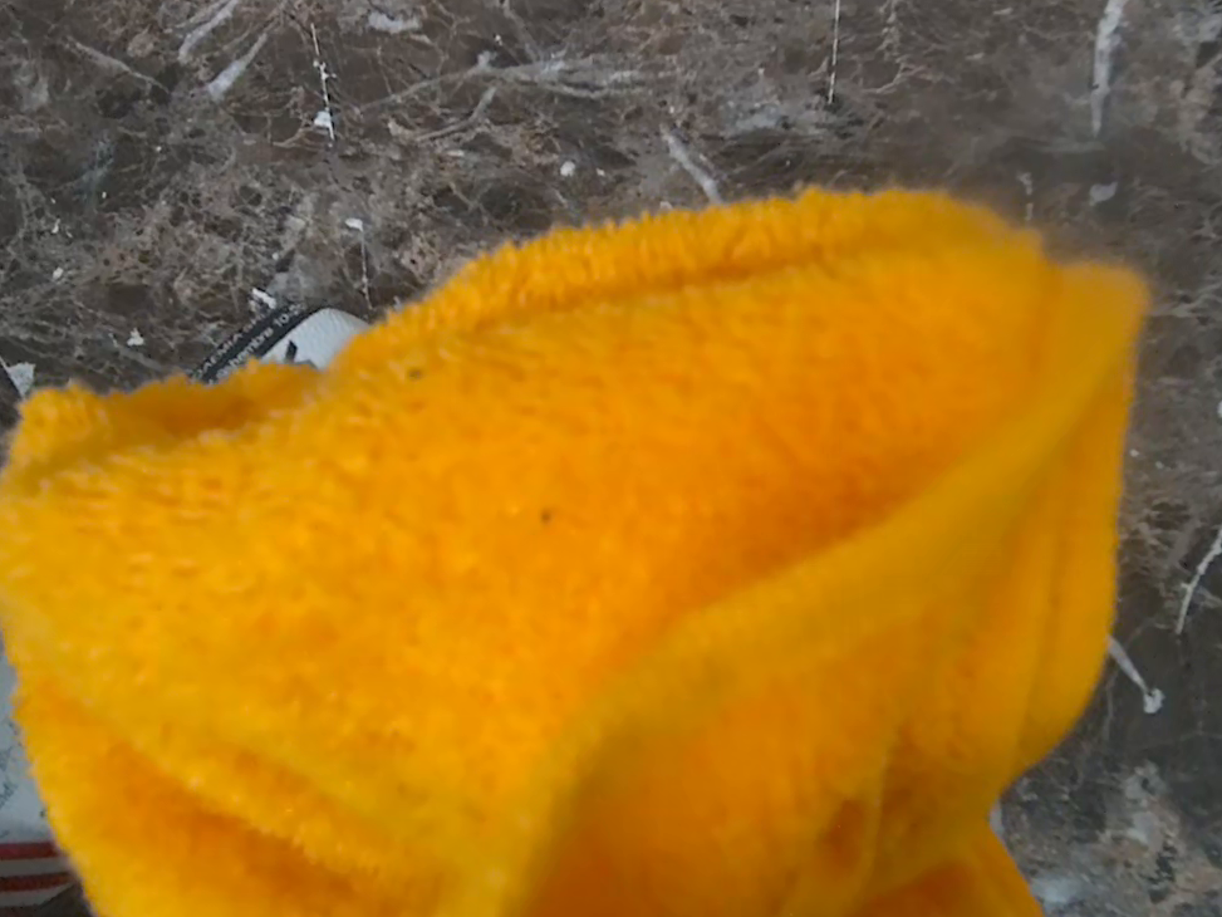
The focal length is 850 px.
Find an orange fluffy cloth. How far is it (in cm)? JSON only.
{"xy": [553, 651], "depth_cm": 6.6}
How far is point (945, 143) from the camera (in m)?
0.212
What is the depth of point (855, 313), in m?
0.072
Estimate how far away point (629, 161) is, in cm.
22.4
